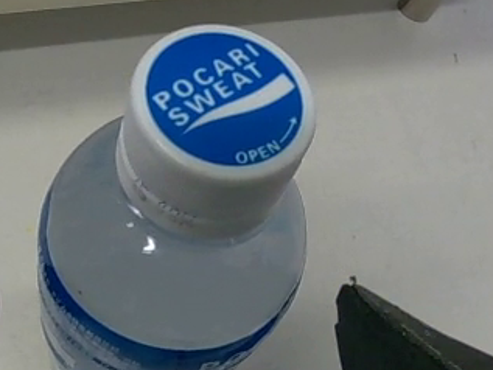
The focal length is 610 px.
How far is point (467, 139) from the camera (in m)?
0.368
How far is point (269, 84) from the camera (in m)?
0.095
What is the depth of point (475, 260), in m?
0.334
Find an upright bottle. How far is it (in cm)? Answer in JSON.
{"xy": [174, 235], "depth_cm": 10.7}
